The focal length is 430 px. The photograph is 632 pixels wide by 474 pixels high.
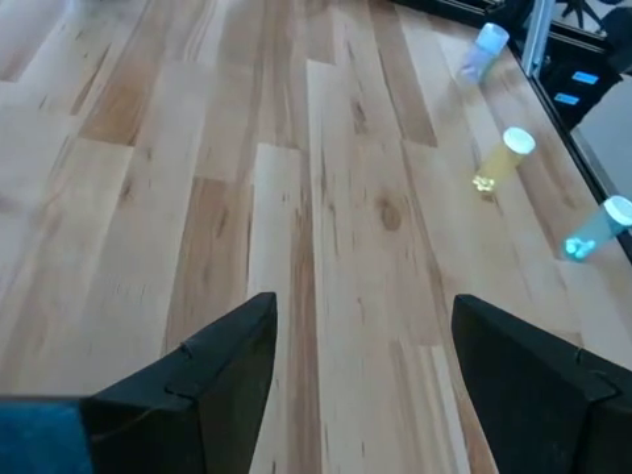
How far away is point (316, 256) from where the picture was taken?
30.1 cm

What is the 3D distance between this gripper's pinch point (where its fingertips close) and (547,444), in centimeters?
4.9

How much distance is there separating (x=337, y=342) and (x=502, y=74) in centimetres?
47.9

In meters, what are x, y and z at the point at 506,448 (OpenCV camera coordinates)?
(0.037, 0.041, 0.080)

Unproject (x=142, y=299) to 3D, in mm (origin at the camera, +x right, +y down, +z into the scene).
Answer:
(-100, 36, 250)

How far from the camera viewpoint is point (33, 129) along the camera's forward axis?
0.30 metres

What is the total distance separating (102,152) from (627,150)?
9.789ft

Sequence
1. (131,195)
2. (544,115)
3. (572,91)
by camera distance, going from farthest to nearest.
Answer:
1. (572,91)
2. (544,115)
3. (131,195)

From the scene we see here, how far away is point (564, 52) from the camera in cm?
66.2

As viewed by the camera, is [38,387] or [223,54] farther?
[223,54]

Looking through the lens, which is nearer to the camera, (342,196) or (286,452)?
(286,452)

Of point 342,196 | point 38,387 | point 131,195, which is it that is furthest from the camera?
point 342,196

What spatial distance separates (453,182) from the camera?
0.39 m

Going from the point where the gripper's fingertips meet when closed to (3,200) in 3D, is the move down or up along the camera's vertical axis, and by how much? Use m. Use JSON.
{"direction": "up", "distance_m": 0.042}

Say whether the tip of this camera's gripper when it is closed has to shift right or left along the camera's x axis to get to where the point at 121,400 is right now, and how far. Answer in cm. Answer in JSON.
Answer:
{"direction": "left", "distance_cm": 4.0}

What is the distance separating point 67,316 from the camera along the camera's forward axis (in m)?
0.23

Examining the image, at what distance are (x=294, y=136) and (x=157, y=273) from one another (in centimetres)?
17.3

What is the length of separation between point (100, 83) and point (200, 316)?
0.22 meters

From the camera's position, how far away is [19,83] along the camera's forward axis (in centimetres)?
32.2

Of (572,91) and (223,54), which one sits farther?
(572,91)

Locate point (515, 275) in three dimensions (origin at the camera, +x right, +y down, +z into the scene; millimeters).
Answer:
(164, 32, 342)

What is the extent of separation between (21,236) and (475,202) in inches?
13.62

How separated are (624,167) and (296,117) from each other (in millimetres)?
2628

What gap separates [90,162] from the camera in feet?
0.98

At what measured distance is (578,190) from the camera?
1.463ft

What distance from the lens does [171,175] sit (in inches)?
12.18

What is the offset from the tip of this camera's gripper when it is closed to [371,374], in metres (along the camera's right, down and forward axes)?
(0.019, 0.064, 0.150)
